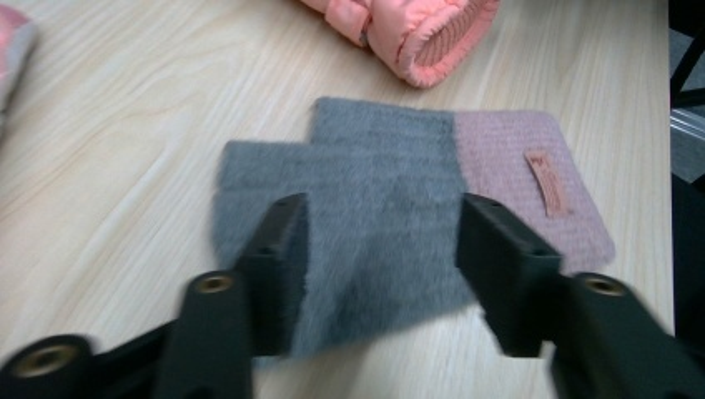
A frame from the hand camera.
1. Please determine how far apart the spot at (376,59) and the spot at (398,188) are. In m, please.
The distance is about 0.086 metres.
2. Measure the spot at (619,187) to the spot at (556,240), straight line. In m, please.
Approximately 0.069 metres.
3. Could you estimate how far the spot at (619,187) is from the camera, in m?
About 0.180 metres.
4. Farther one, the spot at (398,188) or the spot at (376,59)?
The spot at (376,59).
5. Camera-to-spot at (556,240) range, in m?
0.143 metres.
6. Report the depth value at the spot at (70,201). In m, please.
Depth: 0.140 metres.
